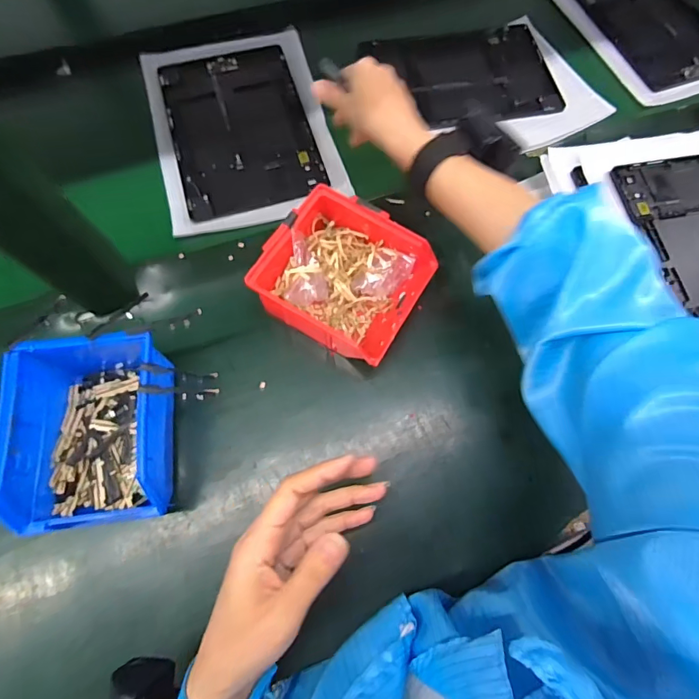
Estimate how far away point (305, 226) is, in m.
0.37
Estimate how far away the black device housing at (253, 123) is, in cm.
50.2
